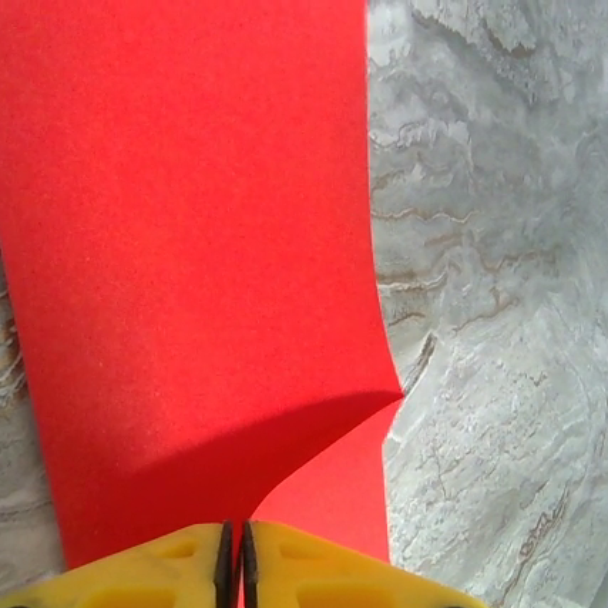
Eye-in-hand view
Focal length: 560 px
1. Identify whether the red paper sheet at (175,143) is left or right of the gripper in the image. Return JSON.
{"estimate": "left"}
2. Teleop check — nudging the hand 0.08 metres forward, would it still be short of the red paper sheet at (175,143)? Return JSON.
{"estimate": false}
